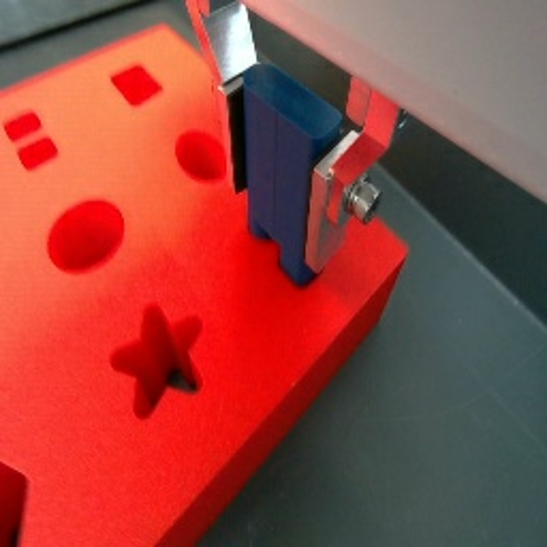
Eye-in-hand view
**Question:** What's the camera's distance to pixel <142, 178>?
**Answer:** ~18.2 cm

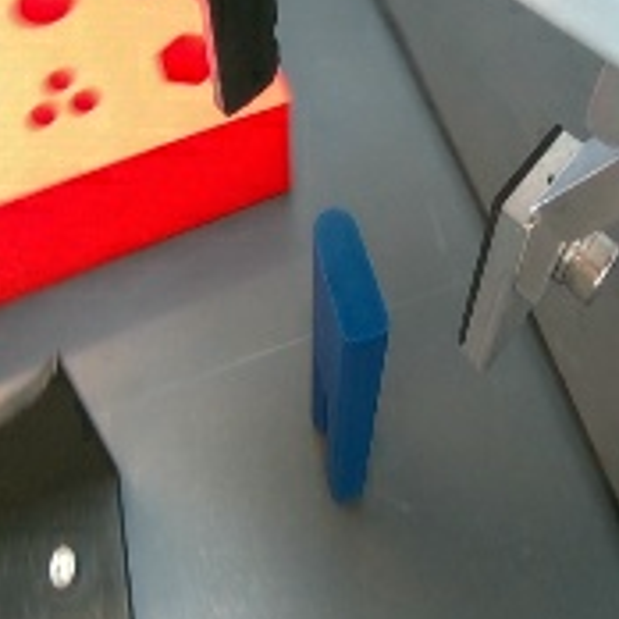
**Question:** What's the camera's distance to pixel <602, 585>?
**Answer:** ~22.9 cm

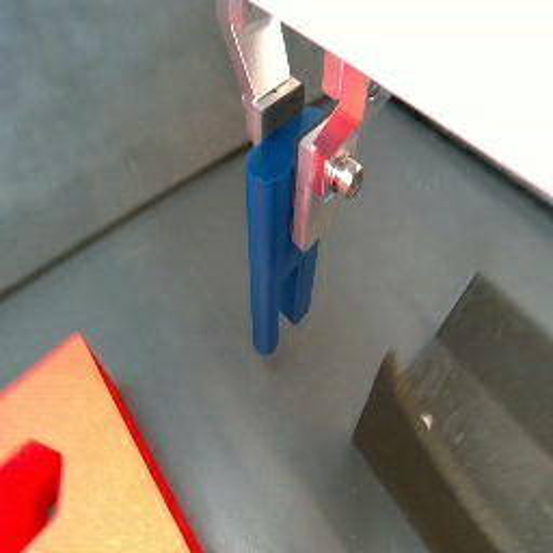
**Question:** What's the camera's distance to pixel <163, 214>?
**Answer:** ~28.8 cm

